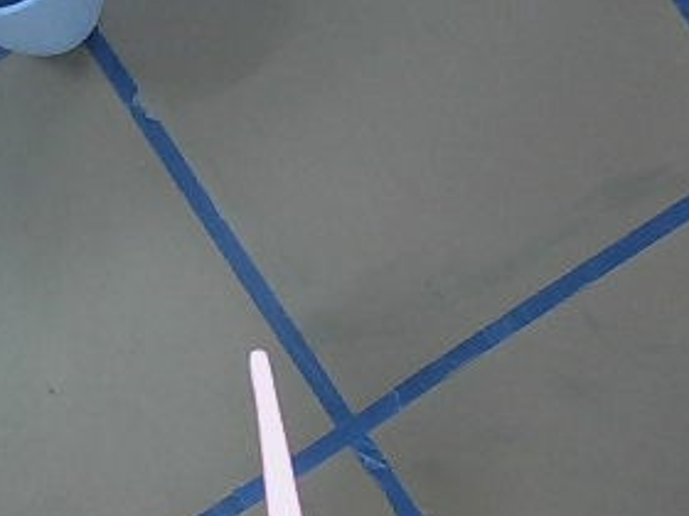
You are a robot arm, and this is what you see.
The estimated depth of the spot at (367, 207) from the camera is 52.4 centimeters.
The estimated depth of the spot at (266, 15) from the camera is 52.4 centimeters.
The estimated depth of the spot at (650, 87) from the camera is 53.4 centimeters.
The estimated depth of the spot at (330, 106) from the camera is 52.4 centimeters.
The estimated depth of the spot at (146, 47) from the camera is 52.0 centimeters.
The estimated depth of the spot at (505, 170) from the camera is 52.9 centimeters.
